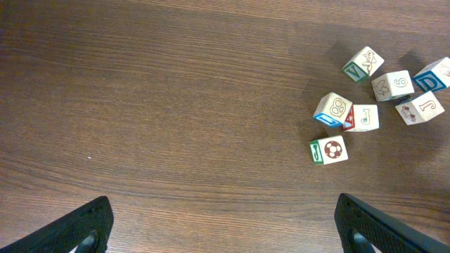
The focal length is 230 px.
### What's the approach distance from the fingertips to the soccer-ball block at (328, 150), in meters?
About 0.161 m.

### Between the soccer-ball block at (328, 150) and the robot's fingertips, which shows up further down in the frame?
The robot's fingertips.

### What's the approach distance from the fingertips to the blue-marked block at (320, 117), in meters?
About 0.198 m.

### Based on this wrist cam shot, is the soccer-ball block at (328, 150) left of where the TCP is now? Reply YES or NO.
NO.

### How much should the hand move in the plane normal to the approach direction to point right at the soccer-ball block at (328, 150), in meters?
Right: 0.123 m / down: 0.072 m.

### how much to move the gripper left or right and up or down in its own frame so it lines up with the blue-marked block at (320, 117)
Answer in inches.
Right: 4.8 in / down: 1.8 in.

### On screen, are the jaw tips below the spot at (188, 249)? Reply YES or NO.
NO.

